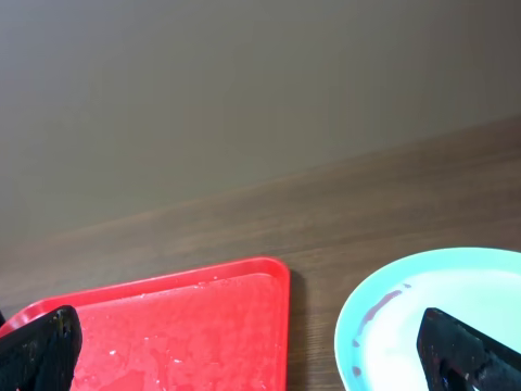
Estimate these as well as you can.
For a straight-on approach to the tray at (183, 330), shift the end effector 7 cm to the left and 21 cm down.
Along where the gripper points, the separation between its tips and the plate at (517, 294) is 14 cm.
The side-to-side move that centers the gripper on the plate at (517, 294) is 21 cm to the right.
Along the gripper's pointing direction, the tray at (183, 330) lies ahead of the fingertips by 20 cm.
